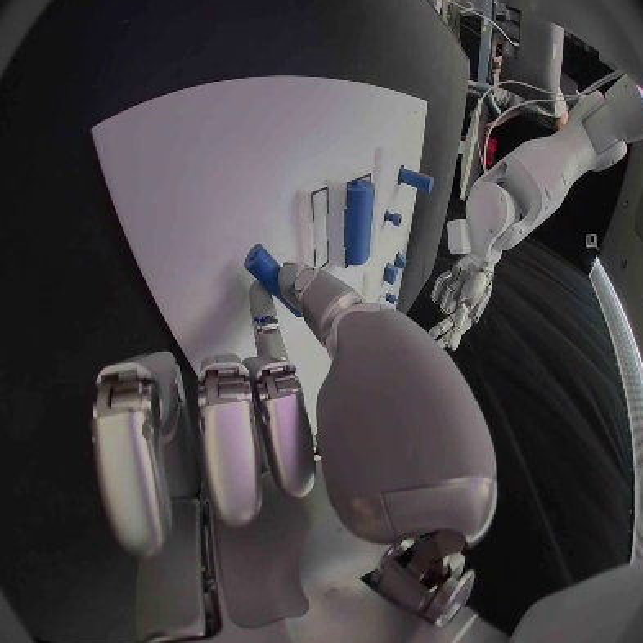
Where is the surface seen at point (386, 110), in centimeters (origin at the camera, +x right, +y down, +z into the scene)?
(7.1, -18.5, 19.4)

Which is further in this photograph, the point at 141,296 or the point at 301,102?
the point at 301,102

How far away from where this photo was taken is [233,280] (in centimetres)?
13.7

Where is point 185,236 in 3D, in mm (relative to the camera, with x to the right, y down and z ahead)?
(-73, -37, 102)

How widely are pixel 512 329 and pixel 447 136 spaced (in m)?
1.02

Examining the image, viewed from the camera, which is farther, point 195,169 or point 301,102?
point 301,102

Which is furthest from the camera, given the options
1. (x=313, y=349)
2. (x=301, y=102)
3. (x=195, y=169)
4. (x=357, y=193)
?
(x=313, y=349)

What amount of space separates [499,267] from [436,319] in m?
0.91

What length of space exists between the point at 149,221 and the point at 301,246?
0.375 feet

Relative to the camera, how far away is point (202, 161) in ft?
0.31

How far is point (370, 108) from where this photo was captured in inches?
6.88

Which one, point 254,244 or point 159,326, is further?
point 254,244

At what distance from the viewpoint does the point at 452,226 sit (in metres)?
0.33

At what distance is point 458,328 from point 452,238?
132 millimetres

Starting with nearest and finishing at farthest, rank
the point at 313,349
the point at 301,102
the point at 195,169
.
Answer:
the point at 195,169
the point at 301,102
the point at 313,349

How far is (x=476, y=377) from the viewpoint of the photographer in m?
0.78

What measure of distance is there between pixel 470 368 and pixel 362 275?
80.7 cm

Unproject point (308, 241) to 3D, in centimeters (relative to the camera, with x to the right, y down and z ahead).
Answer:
(-1.0, -5.2, 17.4)

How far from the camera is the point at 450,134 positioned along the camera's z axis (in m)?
0.41

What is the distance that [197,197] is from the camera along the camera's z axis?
0.10 meters

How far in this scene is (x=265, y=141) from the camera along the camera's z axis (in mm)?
117

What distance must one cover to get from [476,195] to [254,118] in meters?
0.35

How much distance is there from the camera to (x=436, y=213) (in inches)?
20.15
